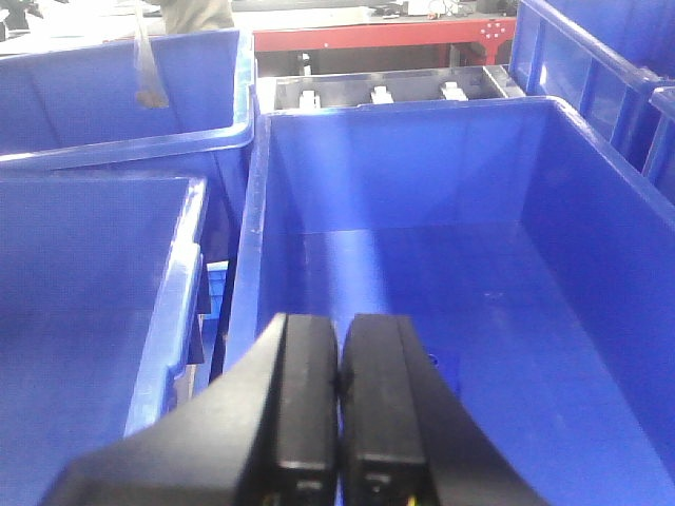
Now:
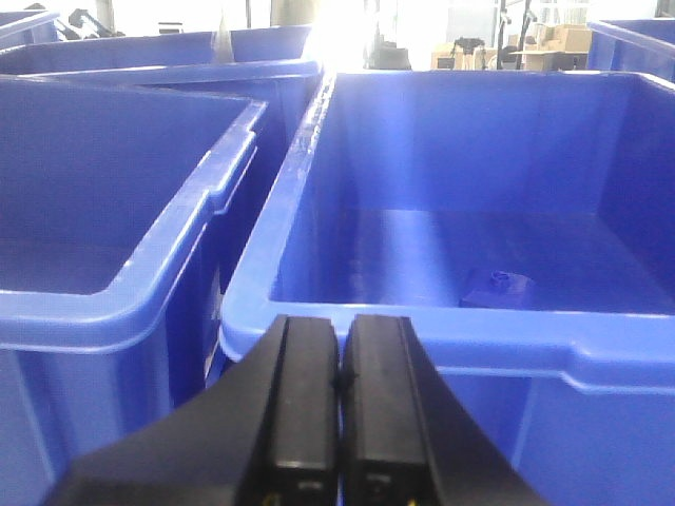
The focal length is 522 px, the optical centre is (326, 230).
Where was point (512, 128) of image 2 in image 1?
[441, 154]
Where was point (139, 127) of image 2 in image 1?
[79, 212]
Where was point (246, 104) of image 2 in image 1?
[185, 183]
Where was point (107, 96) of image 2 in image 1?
[41, 188]
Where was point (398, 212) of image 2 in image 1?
[341, 234]
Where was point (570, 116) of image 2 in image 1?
[493, 140]
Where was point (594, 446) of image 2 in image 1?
out of view
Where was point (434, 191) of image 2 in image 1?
[373, 213]
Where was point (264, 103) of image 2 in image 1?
[203, 181]
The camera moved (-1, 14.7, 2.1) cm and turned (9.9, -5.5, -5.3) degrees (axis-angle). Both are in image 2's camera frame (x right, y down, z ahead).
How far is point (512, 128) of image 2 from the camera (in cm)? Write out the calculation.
In image 1: (441, 154)
Lens distortion: small
Without the rotation = (441, 154) rotated by (-9.9, 5.5, 5.3) degrees = (496, 257)
Parallax in y = 257 - 128 = 129 px
Pixels from centre = 257 - 230 = 27 px
Depth = (focal length * move down - pixels from centre * move ahead) / parallax = (522 * 14.7 - 27 * 2.1) / 129 = (7673.4 - 56.7) / 129 = 7616.7 / 129 = 59.0 cm
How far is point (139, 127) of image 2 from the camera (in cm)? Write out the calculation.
In image 1: (79, 212)
Lens distortion: small
Without the rotation = (79, 212) rotated by (-9.9, 5.5, 5.3) degrees = (135, 282)
Parallax in y = 282 - 127 = 155 px
Pixels from centre = 282 - 230 = 52 px
Depth = (focal length * move down - pixels from centre * move ahead) / parallax = (522 * 14.7 - 52 * 2.1) / 155 = (7673.4 - 109.2) / 155 = 7564.2 / 155 = 48.8 cm
